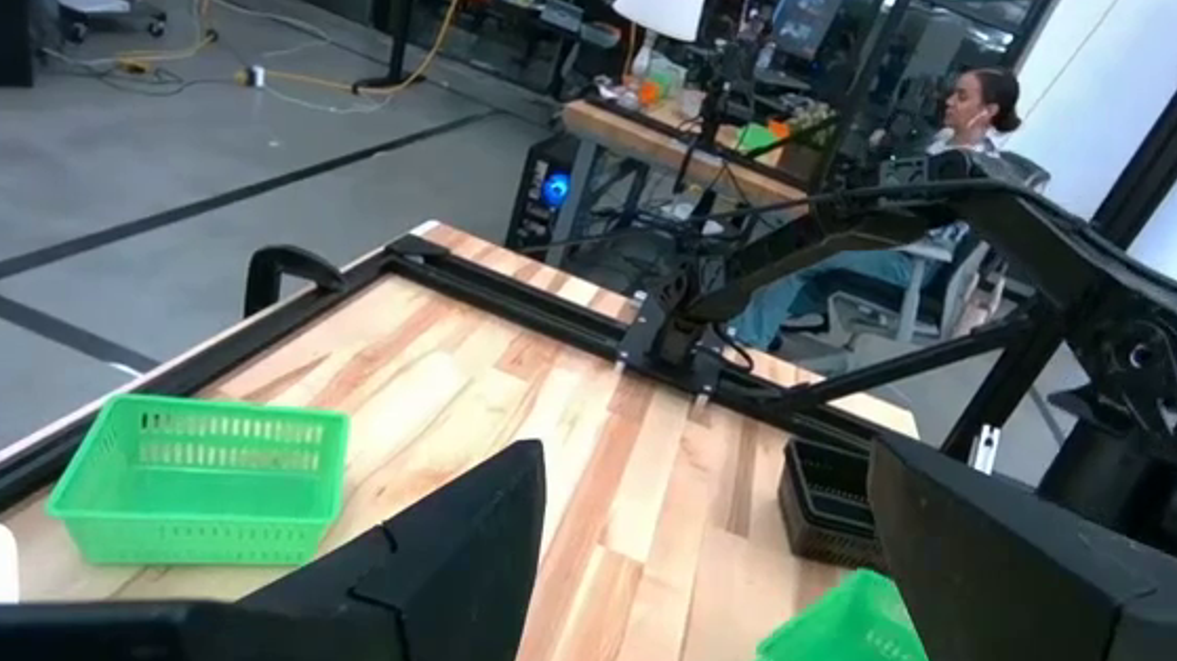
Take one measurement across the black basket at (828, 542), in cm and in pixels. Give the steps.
Physical size ≈ 12.5 cm
Opposite edges: (818, 445), (837, 565)
Size in pixels = √((837 − 818)² + (565 − 445)²) = 121 px
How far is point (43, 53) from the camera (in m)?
3.12
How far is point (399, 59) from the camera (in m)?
4.74
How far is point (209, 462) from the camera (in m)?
0.50
